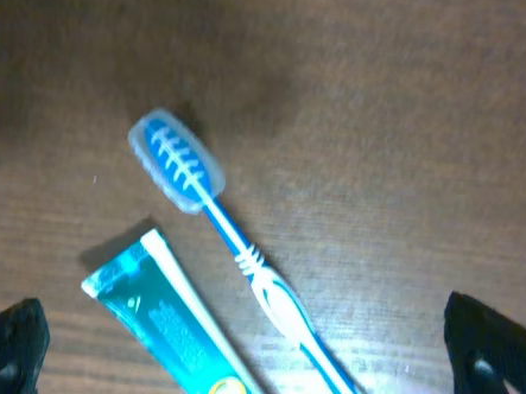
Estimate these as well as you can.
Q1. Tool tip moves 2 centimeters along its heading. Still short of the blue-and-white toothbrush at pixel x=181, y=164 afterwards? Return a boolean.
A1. true

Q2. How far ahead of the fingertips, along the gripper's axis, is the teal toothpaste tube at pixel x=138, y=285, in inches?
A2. Ignoring sideways offset, the teal toothpaste tube at pixel x=138, y=285 is ahead of the fingertips along the gripper's pointing direction by 1.7 inches.

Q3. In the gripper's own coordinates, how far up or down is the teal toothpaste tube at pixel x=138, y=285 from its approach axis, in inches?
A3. The TCP, moving up or down in gripper coordinates to center on the teal toothpaste tube at pixel x=138, y=285, needs to go 1.0 inches down.

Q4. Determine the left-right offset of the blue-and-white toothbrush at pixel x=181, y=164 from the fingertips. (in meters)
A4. The lateral move that lines the hand up with the blue-and-white toothbrush at pixel x=181, y=164 is 0.017 meters to the left.

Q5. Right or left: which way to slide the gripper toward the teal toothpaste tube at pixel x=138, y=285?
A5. Relative to the end effector, the teal toothpaste tube at pixel x=138, y=285 falls on the left.

